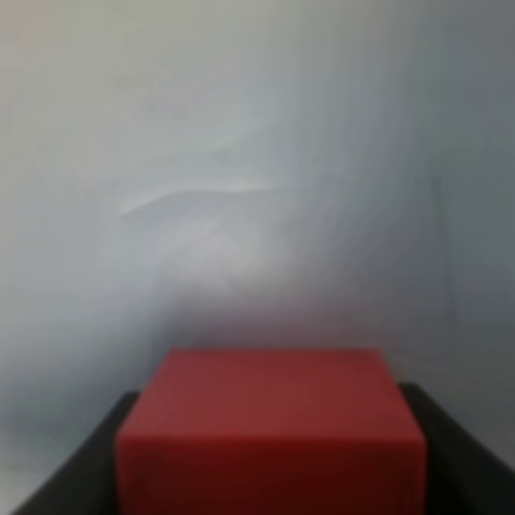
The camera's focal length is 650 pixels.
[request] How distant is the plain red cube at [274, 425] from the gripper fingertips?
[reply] Around 1.7 centimeters, I'd say.
